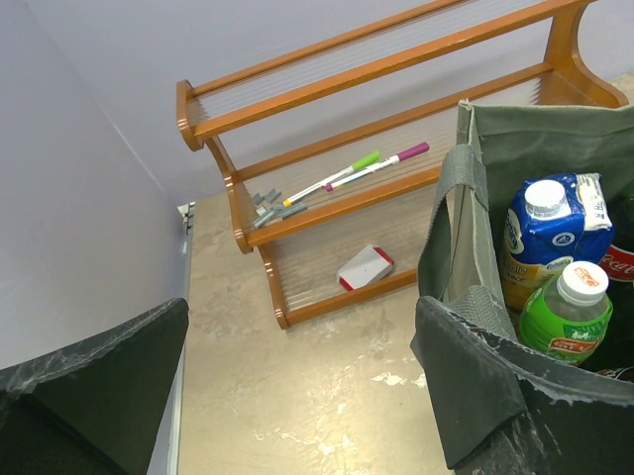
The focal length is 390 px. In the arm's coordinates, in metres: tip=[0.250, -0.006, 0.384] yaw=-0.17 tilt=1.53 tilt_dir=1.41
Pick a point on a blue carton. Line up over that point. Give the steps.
Blue carton: pixel (550, 232)
Spot straight below the gripper: (389, 471)
Gap right in the image ≈ 0.163 m
Gap up in the image ≈ 0.124 m
Image right, in the arm's axes = (cos(yaw), sin(yaw)) = (cos(-0.17), sin(-0.17)) = (0.986, -0.169)
Image up, in the arm's axes = (-sin(yaw), cos(yaw)) = (0.169, 0.986)
Move = gap right · image right + gap up · image up = 0.163 · (0.986, -0.169) + 0.124 · (0.169, 0.986) = (0.182, 0.095) m
Target = tip + move = (0.250, -0.006) + (0.182, 0.095) = (0.432, 0.089) m
Distance to move = √(0.182² + 0.095²) = 0.205 m
Already lined up (within 0.02 m)? 0.205 ≥ 0.02, so no
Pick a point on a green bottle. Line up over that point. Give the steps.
Green bottle: pixel (567, 316)
Spot straight below the gripper: (389, 471)
Gap right in the image ≈ 0.163 m
Gap up in the image ≈ 0.069 m
Image right, in the arm's axes = (cos(yaw), sin(yaw)) = (cos(-0.17), sin(-0.17)) = (0.986, -0.169)
Image up, in the arm's axes = (-sin(yaw), cos(yaw)) = (0.169, 0.986)
Move = gap right · image right + gap up · image up = 0.163 · (0.986, -0.169) + 0.069 · (0.169, 0.986) = (0.172, 0.040) m
Target = tip + move = (0.250, -0.006) + (0.172, 0.040) = (0.422, 0.034) m
Distance to move = √(0.172² + 0.040²) = 0.177 m
Already lined up (within 0.02 m)? 0.177 ≥ 0.02, so no
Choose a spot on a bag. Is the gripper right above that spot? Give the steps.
Bag: pixel (520, 147)
Spot straight below the gripper: (389, 471)
Gap right in the image ≈ 0.153 m
Gap up in the image ≈ 0.184 m
Image right, in the arm's axes = (cos(yaw), sin(yaw)) = (cos(-0.17), sin(-0.17)) = (0.986, -0.169)
Image up, in the arm's axes = (-sin(yaw), cos(yaw)) = (0.169, 0.986)
Move = gap right · image right + gap up · image up = 0.153 · (0.986, -0.169) + 0.184 · (0.169, 0.986) = (0.182, 0.156) m
Target = tip + move = (0.250, -0.006) + (0.182, 0.156) = (0.432, 0.150) m
Distance to move = √(0.182² + 0.156²) = 0.240 m
Lined up (within 0.02 m)? 0.240 ≥ 0.02, so no
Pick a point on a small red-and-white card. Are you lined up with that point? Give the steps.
Small red-and-white card: pixel (365, 267)
Spot straight below the gripper: (389, 471)
Gap right in the image ≈ -0.005 m
Gap up in the image ≈ 0.259 m
Image right, in the arm's axes = (cos(yaw), sin(yaw)) = (cos(-0.17), sin(-0.17)) = (0.986, -0.169)
Image up, in the arm's axes = (-sin(yaw), cos(yaw)) = (0.169, 0.986)
Move = gap right · image right + gap up · image up = -0.005 · (0.986, -0.169) + 0.259 · (0.169, 0.986) = (0.039, 0.256) m
Target = tip + move = (0.250, -0.006) + (0.039, 0.256) = (0.289, 0.250) m
Distance to move = √(0.039² + 0.256²) = 0.259 m
Lined up (within 0.02 m)? 0.259 ≥ 0.02, so no
